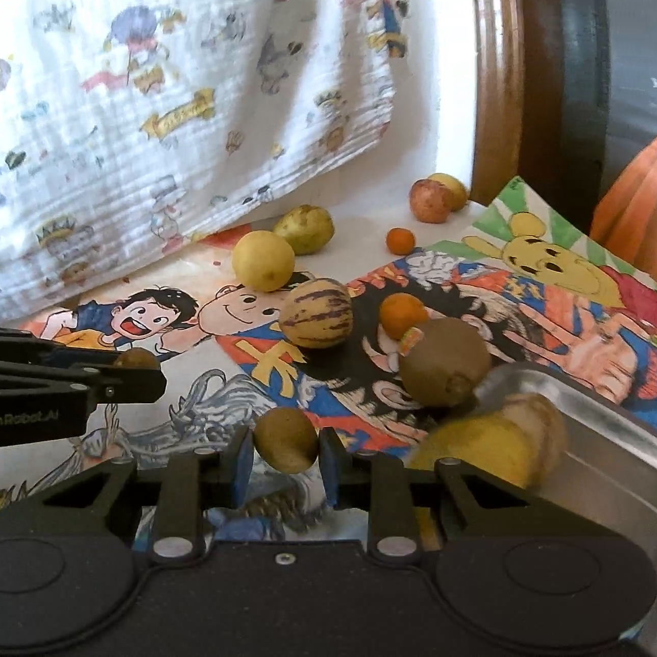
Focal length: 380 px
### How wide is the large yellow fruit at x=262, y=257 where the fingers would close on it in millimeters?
56

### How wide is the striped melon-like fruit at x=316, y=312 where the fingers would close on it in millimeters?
49

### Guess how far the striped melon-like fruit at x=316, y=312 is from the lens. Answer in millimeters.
245

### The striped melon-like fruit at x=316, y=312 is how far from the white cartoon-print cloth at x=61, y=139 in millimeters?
243

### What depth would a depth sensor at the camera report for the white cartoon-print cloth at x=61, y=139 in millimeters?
230

